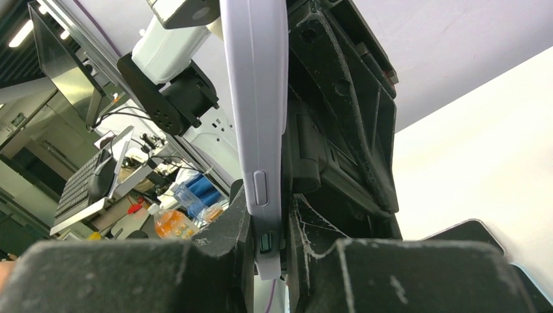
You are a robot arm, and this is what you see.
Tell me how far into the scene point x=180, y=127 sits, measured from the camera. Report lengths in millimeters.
Approximately 403 mm.
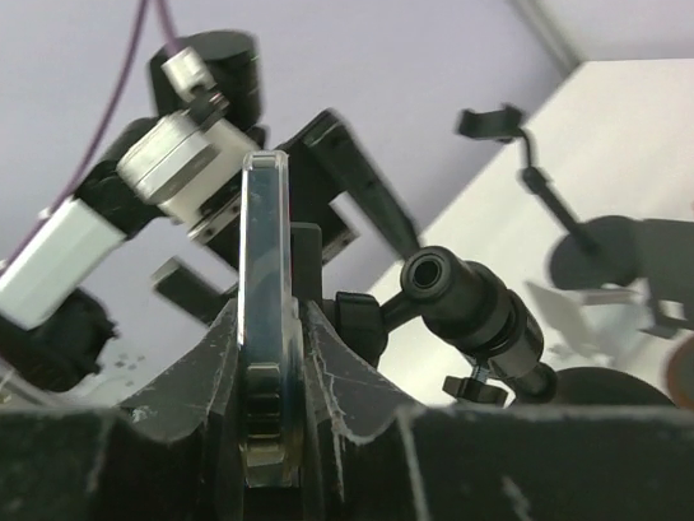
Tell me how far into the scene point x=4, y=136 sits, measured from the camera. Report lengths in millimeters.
Approximately 735 mm.
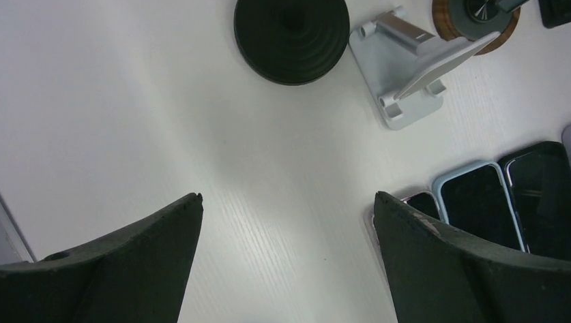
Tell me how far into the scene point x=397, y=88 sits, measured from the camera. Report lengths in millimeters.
Approximately 296 mm.
